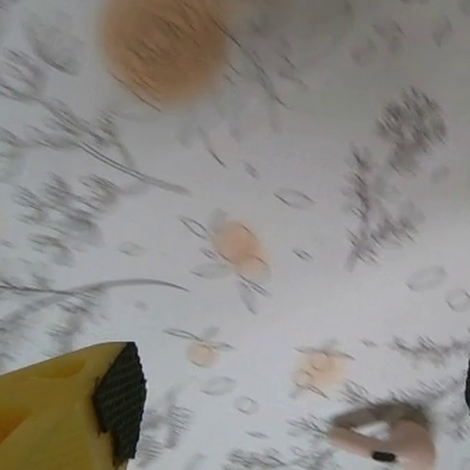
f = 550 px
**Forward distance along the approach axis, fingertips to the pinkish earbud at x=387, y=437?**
Looks like 5 centimeters.

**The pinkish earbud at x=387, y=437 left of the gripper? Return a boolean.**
false

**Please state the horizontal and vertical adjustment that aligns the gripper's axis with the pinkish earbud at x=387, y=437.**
Move 3 centimeters to the right and 8 centimeters down.

